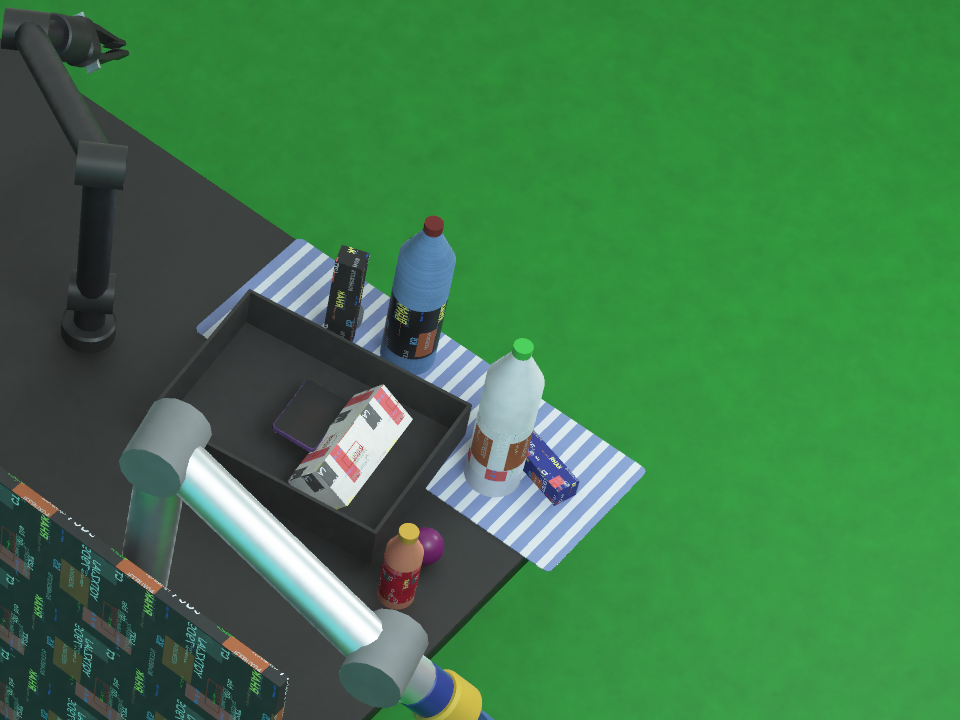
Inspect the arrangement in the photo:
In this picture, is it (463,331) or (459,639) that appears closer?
(459,639)

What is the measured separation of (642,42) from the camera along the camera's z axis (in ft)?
22.515

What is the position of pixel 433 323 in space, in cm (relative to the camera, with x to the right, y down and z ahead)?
(-7.2, -5.6, 517.6)

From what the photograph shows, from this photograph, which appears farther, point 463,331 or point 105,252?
point 463,331

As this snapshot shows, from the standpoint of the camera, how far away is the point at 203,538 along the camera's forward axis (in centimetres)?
500.6

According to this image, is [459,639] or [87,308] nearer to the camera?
[87,308]

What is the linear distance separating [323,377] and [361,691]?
2.972 feet

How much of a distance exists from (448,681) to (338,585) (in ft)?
0.688

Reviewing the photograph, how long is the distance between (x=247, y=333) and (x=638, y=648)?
41.44 inches

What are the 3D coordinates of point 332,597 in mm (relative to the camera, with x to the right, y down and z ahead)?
(-193, 312, 4401)

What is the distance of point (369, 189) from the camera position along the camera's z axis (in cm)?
649.3

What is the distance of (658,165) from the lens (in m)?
6.647

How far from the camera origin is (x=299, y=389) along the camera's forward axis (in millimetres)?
5152

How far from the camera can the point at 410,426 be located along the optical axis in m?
5.193

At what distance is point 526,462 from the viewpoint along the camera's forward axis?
5.154 m

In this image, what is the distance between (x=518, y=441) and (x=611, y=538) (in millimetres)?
1040

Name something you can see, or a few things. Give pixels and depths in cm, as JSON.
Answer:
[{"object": "box", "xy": [352, 447], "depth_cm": 503.6}, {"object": "bottle", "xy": [401, 568], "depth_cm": 489.6}]

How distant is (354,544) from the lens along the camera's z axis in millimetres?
5005
